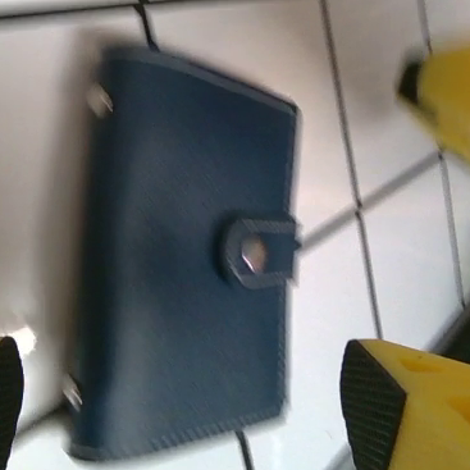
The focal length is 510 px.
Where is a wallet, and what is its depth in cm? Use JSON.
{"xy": [190, 231], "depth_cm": 14.1}
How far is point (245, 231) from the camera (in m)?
0.15
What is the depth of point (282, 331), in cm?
16.6
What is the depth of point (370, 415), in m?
0.08
